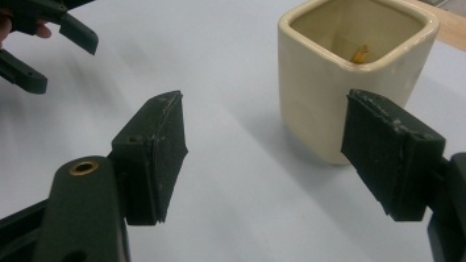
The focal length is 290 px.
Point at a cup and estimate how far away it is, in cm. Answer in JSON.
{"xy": [353, 66], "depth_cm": 15.9}
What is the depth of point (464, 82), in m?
0.284
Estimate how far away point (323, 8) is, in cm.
21.3
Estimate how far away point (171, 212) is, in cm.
22.9
